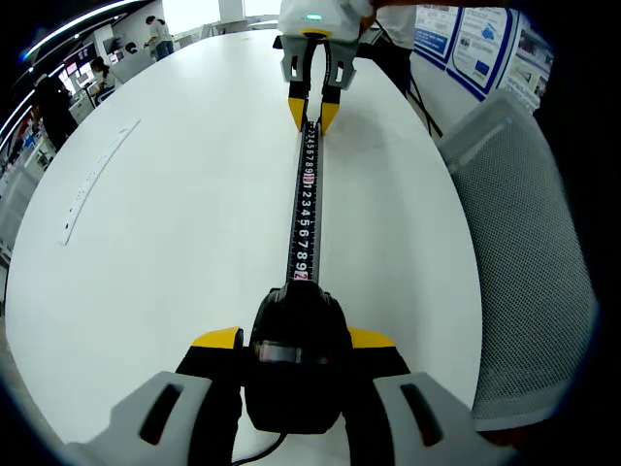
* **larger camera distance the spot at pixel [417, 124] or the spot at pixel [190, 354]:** spot at pixel [417, 124]
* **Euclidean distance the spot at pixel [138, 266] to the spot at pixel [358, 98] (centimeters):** 42.8
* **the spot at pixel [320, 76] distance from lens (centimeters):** 36.2
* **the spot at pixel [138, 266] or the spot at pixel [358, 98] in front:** spot at pixel [138, 266]
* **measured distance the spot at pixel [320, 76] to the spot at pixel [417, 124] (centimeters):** 24.5
